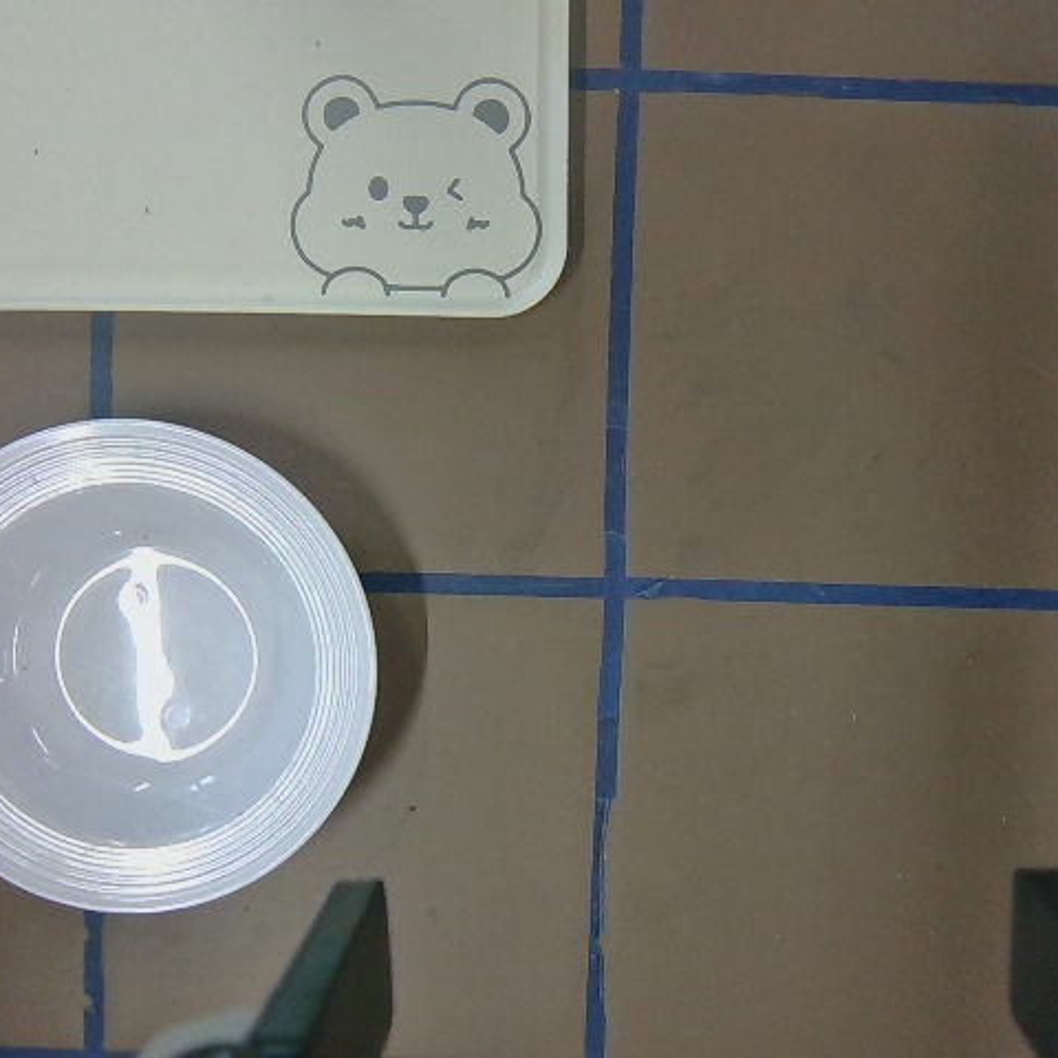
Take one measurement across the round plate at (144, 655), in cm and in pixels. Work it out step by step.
Real size ≈ 22.3 cm
Edge pixels: (142, 422), (142, 909)
Size in the image = 909 - 422 = 487 px
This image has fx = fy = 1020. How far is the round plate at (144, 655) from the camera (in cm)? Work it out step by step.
Distance = focal length * real size / size in the image = 1020 * 22.3 / 487 = 46.7 cm
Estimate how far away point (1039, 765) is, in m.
0.501
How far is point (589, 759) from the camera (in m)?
0.496
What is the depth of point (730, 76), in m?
0.480
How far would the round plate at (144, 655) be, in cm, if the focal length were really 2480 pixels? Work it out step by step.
Distance = focal length * real size / size in the image = 2480 * 22.3 / 487 = 113.6 cm
